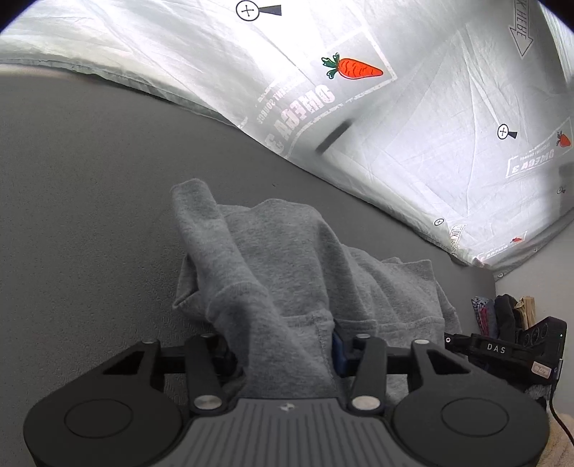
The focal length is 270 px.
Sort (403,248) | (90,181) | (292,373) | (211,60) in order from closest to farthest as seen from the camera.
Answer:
(292,373), (90,181), (211,60), (403,248)

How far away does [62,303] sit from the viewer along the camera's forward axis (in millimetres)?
105

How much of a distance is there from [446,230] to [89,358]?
723mm

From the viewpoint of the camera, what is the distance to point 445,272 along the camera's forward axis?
21.35 inches

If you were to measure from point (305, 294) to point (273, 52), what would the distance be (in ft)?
0.906

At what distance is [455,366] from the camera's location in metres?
0.071

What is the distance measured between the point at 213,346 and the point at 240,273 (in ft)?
0.102

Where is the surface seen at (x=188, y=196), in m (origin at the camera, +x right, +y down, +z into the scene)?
(-0.050, -0.034, 0.130)

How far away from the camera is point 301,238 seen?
0.448 feet

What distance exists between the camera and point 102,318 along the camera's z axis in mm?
118

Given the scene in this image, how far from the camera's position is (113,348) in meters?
0.114

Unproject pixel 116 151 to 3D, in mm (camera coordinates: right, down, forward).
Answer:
(-139, -89, 174)

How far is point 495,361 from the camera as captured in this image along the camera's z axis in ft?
0.701

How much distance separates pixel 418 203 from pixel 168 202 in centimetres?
48.2

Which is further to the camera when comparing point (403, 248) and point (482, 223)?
point (482, 223)

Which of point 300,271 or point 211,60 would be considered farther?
point 211,60

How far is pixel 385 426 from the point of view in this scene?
49mm

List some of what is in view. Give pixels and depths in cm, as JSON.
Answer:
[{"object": "dark bench", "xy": [79, 186], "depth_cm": 14.0}, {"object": "grey hoodie", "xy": [287, 258], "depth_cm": 12.9}, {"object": "white sheet", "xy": [412, 107], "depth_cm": 28.5}]
